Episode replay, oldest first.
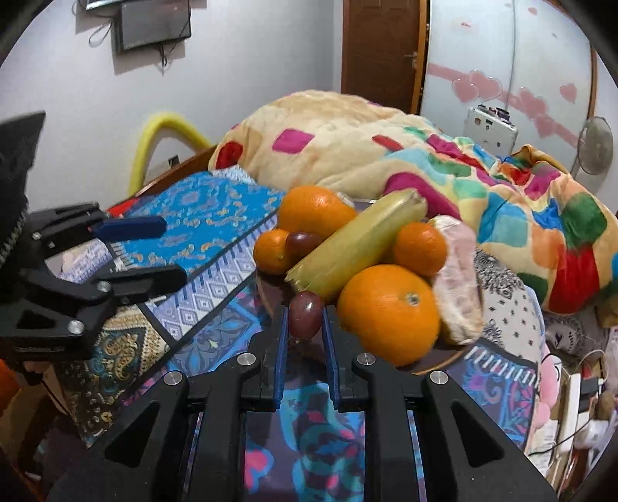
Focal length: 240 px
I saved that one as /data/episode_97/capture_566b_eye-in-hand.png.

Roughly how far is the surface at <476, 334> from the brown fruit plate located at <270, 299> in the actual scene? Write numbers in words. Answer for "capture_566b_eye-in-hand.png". fourteen centimetres
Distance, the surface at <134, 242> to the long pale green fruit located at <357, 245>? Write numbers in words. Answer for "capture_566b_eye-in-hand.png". twenty-five centimetres
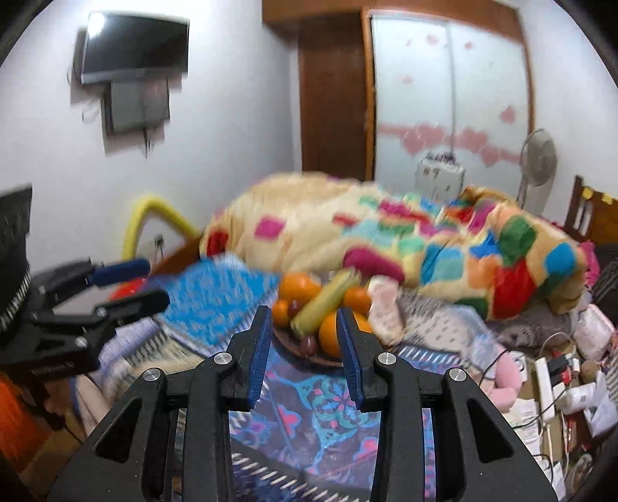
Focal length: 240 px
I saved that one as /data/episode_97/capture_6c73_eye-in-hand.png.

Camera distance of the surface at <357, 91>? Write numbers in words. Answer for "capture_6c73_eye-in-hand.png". two hundred eleven centimetres
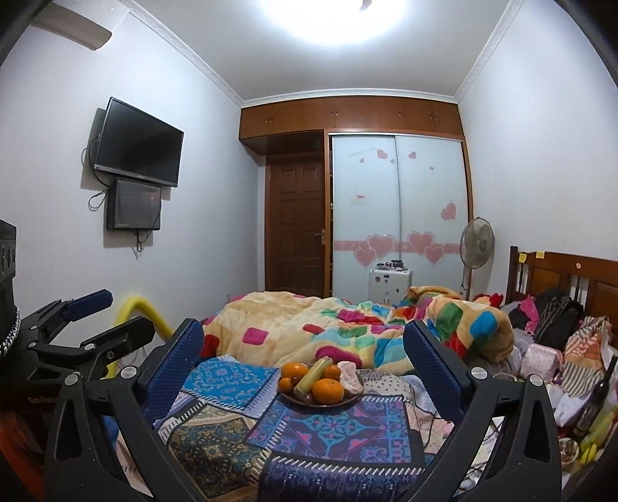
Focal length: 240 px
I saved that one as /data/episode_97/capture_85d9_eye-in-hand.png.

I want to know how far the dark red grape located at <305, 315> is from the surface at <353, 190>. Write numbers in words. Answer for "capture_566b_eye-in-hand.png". thirty-four centimetres
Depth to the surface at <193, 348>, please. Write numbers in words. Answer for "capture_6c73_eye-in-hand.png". twenty-nine centimetres
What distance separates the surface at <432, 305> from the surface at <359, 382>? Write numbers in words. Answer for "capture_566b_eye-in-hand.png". seven centimetres
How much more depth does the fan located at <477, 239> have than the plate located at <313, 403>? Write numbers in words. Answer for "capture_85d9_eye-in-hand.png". one hundred thirteen centimetres
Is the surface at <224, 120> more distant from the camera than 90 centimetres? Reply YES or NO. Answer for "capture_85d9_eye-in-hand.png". YES
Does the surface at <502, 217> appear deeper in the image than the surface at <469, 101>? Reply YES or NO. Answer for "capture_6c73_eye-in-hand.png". NO
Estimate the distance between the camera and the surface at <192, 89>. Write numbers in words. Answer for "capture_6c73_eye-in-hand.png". one hundred nineteen centimetres
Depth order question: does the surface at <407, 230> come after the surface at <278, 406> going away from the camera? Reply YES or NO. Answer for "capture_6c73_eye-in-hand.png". YES
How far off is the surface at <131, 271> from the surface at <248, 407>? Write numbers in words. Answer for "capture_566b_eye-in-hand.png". nine centimetres
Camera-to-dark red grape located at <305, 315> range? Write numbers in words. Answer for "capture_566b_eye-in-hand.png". twelve centimetres
